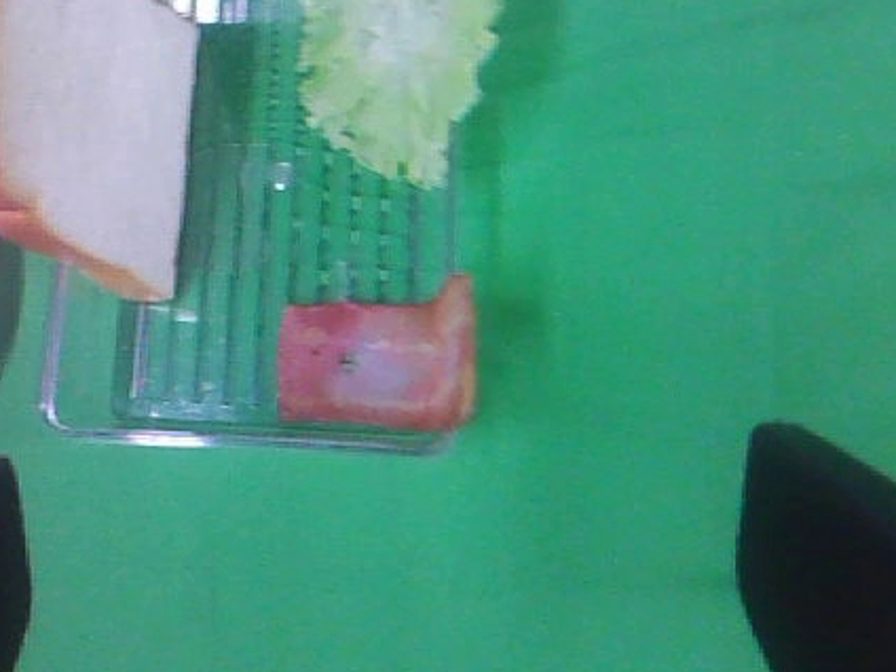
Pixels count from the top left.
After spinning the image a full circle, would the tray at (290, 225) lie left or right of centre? Left.
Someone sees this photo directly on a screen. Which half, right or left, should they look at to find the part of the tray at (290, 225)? Left.
